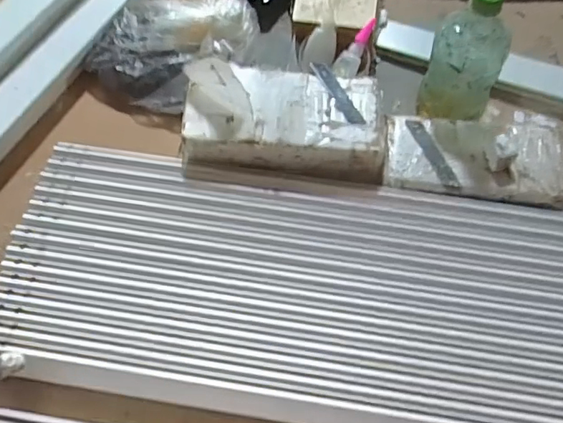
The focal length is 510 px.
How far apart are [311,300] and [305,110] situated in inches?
8.41

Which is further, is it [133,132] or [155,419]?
[133,132]

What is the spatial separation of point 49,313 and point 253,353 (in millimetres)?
217

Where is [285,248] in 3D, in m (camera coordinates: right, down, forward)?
(0.004, 0.042, 0.580)

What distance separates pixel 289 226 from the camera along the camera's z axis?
1.909 feet

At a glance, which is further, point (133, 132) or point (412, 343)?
point (133, 132)

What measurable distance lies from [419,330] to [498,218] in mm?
156

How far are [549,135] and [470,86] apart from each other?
115mm

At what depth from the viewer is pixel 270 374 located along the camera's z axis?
0.543m

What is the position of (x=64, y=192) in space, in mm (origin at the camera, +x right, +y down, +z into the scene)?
(-247, -22, 579)

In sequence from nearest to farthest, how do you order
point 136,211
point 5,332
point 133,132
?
point 5,332 < point 136,211 < point 133,132

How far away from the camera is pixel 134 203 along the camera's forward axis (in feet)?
1.900

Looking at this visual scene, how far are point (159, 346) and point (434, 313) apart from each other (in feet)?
0.986

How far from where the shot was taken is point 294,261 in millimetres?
579

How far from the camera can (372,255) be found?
57.8 cm

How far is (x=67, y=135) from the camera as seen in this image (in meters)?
1.321

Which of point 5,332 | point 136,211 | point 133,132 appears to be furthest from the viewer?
point 133,132

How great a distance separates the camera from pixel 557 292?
0.540 metres

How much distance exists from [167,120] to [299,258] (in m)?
0.271

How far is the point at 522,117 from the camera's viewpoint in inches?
27.19

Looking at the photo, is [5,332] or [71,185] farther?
[71,185]

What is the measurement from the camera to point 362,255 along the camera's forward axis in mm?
580

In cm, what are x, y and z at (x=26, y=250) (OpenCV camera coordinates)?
(-27.2, 4.2, 54.4)
